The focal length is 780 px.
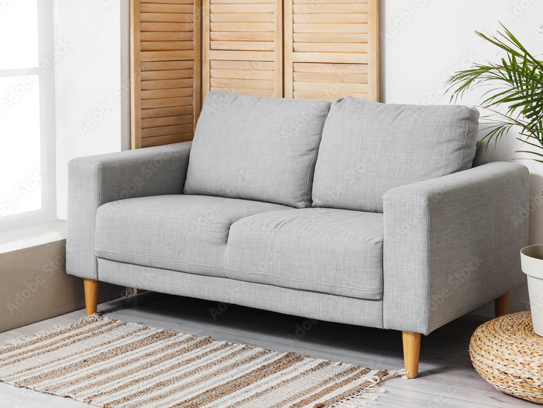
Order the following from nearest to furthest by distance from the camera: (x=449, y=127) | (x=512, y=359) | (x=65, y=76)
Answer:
(x=512, y=359)
(x=449, y=127)
(x=65, y=76)

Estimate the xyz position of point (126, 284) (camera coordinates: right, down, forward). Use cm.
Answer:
(-61, 34, 326)

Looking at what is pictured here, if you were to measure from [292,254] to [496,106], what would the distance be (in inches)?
47.3

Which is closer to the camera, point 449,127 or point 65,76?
point 449,127

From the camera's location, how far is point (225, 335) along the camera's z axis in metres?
3.16

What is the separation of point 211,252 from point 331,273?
515mm

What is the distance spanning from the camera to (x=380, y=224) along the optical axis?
284 cm

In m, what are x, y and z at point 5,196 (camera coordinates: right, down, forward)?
(-1.23, -0.03, 3.60)

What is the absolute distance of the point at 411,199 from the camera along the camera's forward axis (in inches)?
100

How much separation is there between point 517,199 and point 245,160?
1182 millimetres

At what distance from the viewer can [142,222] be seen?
3139mm

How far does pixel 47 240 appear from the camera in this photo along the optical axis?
3433mm

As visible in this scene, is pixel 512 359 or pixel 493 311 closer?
pixel 512 359

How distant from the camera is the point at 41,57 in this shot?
12.3 ft

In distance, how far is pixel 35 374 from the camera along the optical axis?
2685 millimetres

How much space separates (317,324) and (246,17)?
158 cm

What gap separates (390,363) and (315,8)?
5.72 feet

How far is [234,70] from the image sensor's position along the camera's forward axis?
156 inches

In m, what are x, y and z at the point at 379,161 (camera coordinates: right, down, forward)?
(0.44, -0.17, 3.16)

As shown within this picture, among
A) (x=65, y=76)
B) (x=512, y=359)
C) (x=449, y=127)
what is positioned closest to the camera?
(x=512, y=359)

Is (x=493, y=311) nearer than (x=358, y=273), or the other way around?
(x=358, y=273)

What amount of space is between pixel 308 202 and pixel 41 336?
124 centimetres

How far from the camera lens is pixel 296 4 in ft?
12.2
